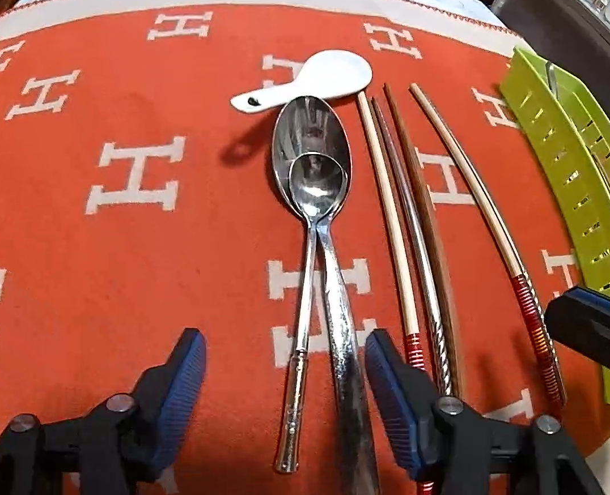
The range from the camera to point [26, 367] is 10.8 centimeters.
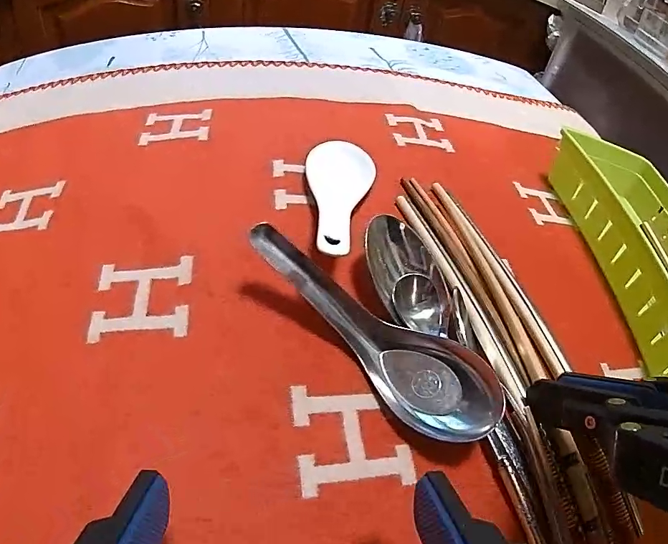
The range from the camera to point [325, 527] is 13.9 centimeters.
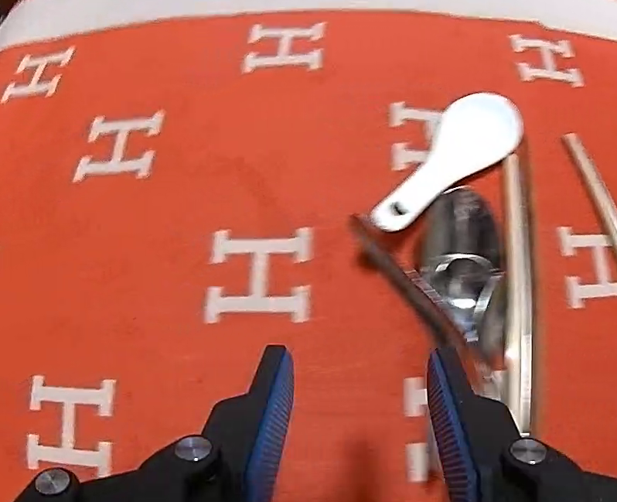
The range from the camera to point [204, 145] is 24.8 centimeters.
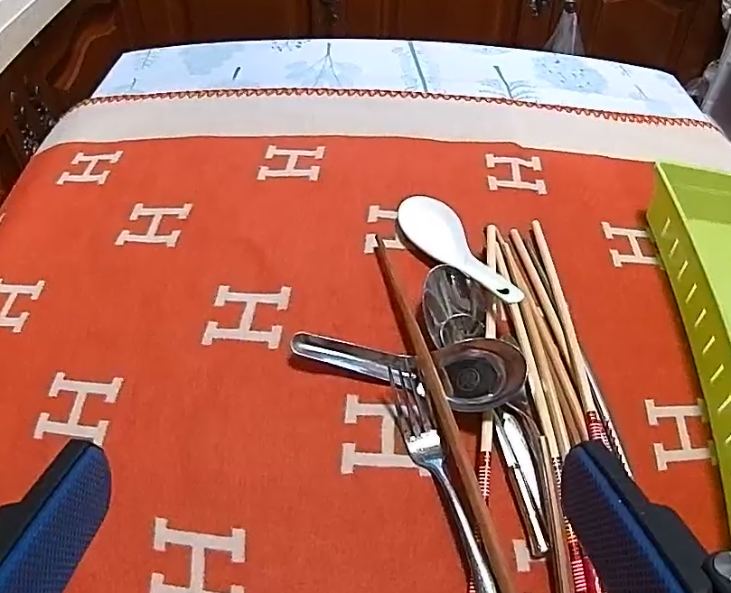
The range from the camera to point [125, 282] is 34.5 centimeters.
